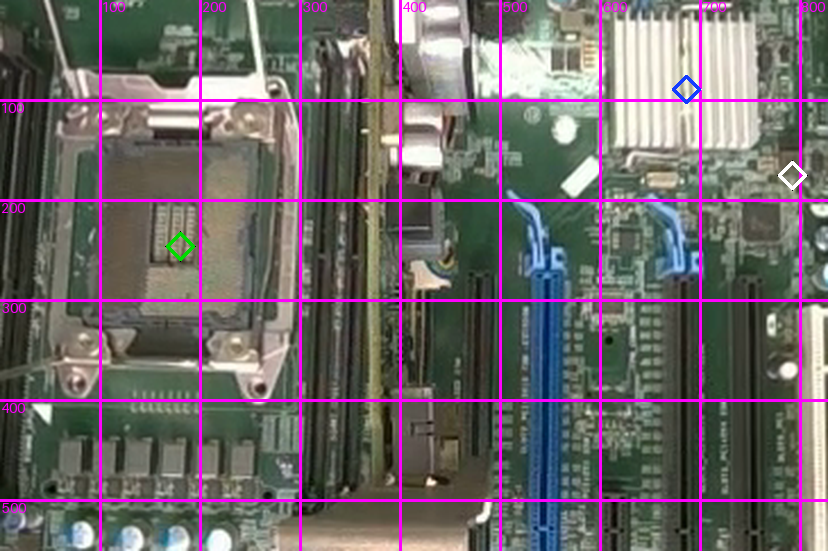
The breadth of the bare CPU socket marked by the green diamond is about 7.7 centimeters.
